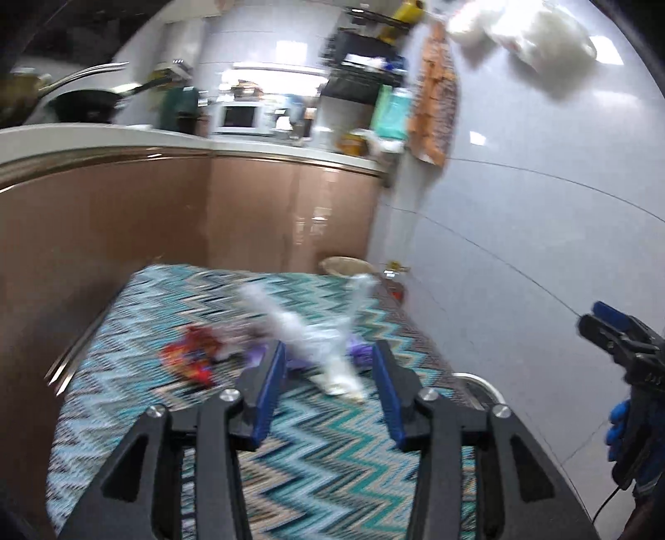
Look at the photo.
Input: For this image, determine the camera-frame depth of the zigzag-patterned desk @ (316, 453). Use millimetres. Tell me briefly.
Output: Around 227 mm.
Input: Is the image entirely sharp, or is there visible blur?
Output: There is visible blur, particularly in the items on the table and in the background.
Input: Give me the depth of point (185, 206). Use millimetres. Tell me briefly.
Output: About 876 mm from the camera.
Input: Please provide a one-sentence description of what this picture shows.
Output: A gripper with two jaws is positioned before a covered table holding crumpled plastic and a red item, in a kitchen with a counter, cookware and pale tiled walls.
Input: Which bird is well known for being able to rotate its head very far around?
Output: The owl is well known for being able to rotate its head very far around.
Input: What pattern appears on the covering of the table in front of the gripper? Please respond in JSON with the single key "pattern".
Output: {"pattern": "zigzag"}
